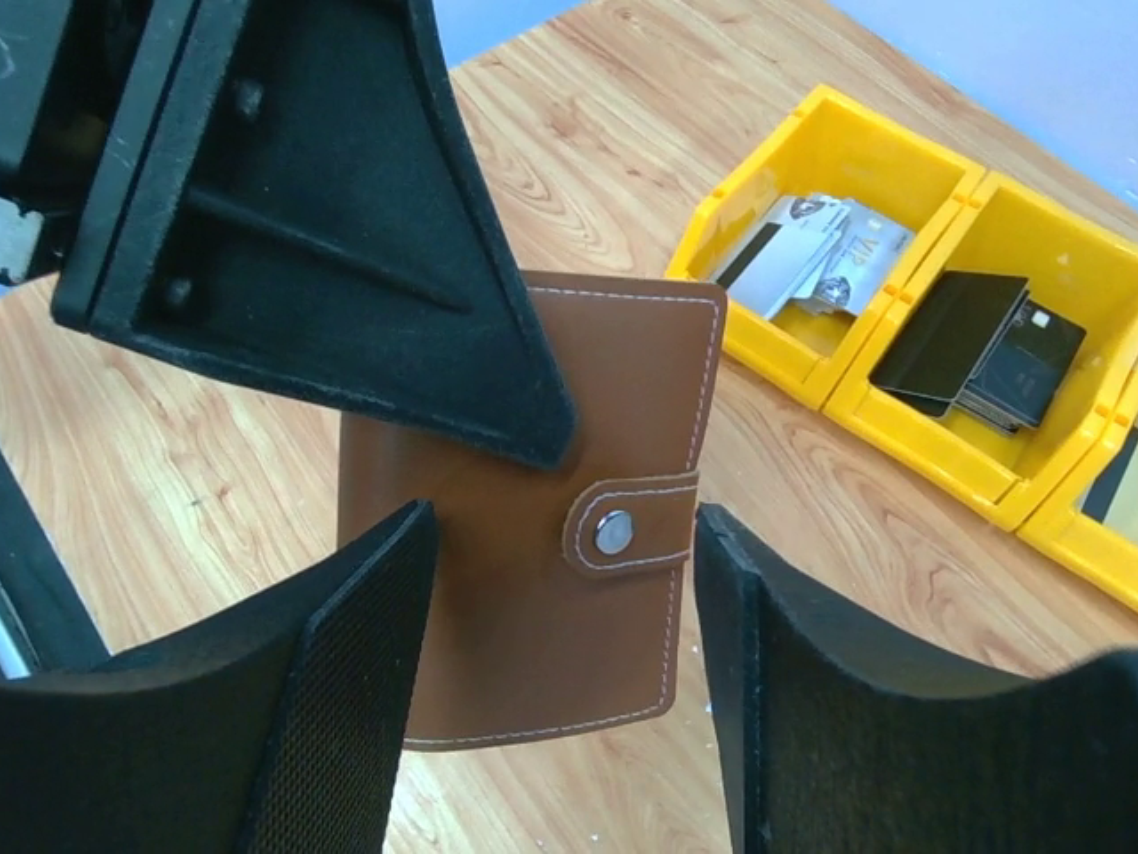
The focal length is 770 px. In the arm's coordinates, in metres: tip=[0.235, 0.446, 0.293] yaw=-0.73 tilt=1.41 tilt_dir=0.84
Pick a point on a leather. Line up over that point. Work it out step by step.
Leather: at (548, 657)
Where the gripper would land: (565, 545)
Gap right in the picture ≈ -0.004 m
Gap up in the picture ≈ -0.018 m
Picture right, in the arm's axes = (cos(yaw), sin(yaw)) = (cos(-0.73), sin(-0.73)) = (0.745, -0.667)
Picture up, in the arm's axes = (-sin(yaw), cos(yaw)) = (0.667, 0.745)
Move = gap right × picture right + gap up × picture up = -0.004 × (0.745, -0.667) + (-0.018) × (0.667, 0.745) = (-0.015, -0.011) m
New position = tip + move = (0.235, 0.446) + (-0.015, -0.011) = (0.220, 0.435) m
Distance to move = √((-0.015)² + (-0.011)²) = 0.019 m
Lined up already (within 0.02 m)? 0.019 < 0.02, so yes
